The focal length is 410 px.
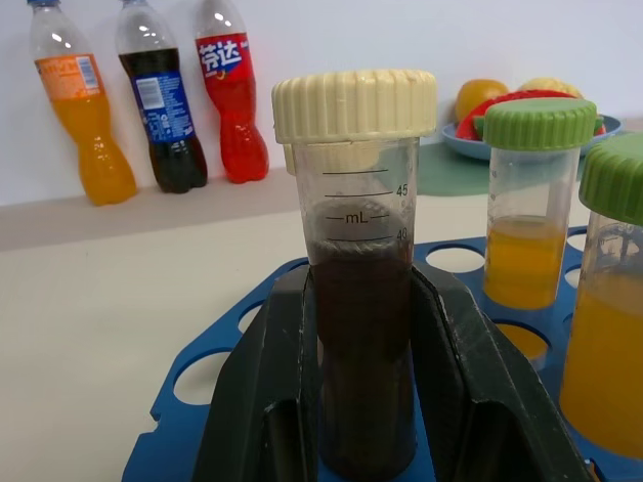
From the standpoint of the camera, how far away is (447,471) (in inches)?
2.58

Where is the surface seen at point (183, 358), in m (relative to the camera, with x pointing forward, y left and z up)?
(0.150, 0.051, -0.044)

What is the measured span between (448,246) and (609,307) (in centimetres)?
11.9

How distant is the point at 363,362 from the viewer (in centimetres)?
9.1

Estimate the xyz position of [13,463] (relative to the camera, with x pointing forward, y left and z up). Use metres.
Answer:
(0.170, 0.130, -0.094)

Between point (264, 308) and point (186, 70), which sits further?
point (186, 70)

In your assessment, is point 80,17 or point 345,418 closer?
point 345,418

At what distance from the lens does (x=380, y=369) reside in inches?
3.62

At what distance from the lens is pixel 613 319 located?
97 mm

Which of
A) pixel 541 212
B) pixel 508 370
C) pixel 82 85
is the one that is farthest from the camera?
pixel 82 85

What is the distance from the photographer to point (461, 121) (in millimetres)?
499

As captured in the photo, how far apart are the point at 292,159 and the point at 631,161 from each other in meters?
0.071

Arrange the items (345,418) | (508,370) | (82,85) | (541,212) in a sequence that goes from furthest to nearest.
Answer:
(82,85)
(541,212)
(345,418)
(508,370)

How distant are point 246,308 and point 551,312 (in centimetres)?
12.2

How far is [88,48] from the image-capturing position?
474 mm

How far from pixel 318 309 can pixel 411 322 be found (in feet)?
0.070

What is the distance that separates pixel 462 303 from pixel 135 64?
1.637 feet

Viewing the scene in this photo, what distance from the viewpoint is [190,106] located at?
526mm

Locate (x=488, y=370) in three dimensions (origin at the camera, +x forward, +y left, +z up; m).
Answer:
(0.062, -0.026, -0.020)

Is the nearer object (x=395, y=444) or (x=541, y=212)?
(x=395, y=444)

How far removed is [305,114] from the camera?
7.6 cm

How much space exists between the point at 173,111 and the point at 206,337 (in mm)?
405

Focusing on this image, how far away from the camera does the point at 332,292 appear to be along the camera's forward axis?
0.088m
